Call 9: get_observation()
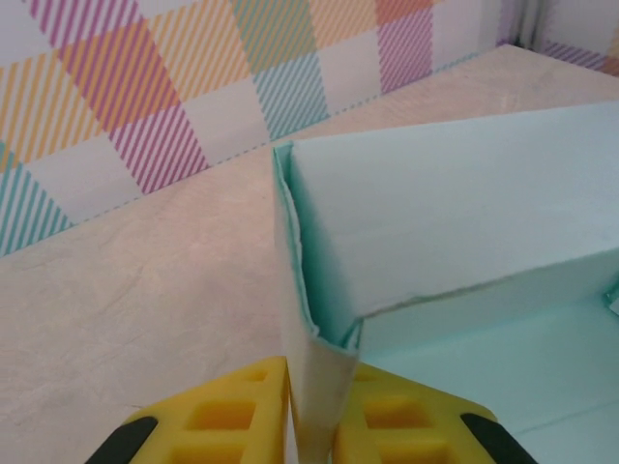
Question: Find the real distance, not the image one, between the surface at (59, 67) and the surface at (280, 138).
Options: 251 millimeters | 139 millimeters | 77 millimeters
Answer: 251 millimeters

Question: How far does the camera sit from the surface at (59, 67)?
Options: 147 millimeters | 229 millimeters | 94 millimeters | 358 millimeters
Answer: 358 millimeters

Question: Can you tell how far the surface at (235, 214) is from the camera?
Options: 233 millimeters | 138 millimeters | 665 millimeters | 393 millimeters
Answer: 393 millimeters

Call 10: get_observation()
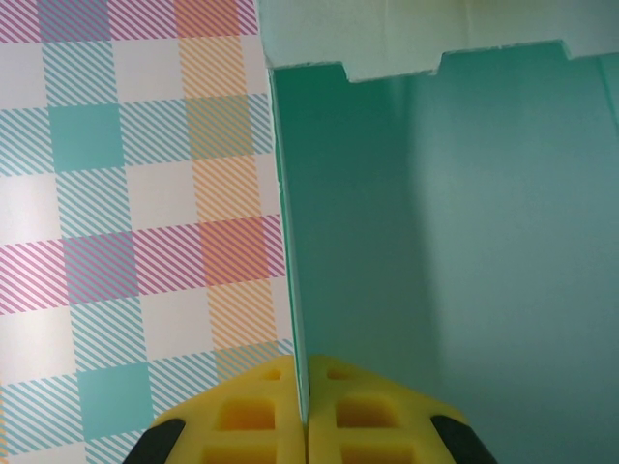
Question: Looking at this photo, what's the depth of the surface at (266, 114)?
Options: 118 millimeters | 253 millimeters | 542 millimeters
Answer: 542 millimeters

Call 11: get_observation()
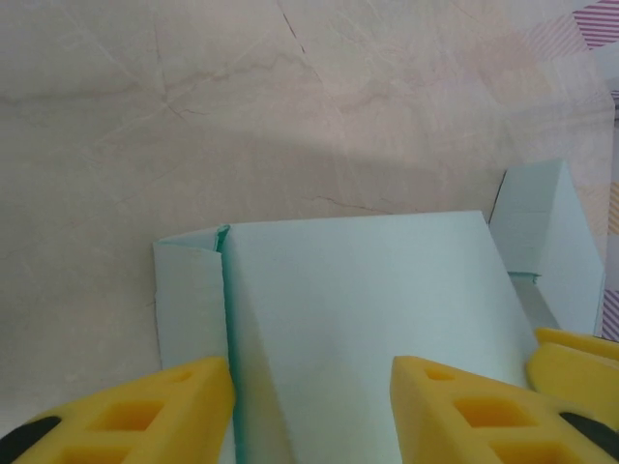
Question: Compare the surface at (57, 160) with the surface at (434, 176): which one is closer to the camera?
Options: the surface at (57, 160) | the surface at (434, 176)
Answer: the surface at (57, 160)

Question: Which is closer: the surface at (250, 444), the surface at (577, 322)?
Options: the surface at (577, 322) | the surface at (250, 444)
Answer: the surface at (250, 444)

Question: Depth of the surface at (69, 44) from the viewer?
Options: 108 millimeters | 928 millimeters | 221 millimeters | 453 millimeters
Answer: 108 millimeters

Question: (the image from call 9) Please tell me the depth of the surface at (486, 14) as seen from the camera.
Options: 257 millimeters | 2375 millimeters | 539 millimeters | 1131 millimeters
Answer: 539 millimeters

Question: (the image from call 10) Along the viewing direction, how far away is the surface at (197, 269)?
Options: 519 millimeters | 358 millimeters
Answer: 519 millimeters

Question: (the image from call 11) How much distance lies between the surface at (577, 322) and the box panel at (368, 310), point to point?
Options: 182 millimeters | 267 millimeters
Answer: 267 millimeters

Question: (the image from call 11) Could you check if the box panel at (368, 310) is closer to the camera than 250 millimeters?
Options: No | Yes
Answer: Yes

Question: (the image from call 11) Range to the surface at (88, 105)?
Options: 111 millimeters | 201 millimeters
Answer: 111 millimeters

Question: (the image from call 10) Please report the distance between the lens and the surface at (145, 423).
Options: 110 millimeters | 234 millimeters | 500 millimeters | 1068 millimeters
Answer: 500 millimeters

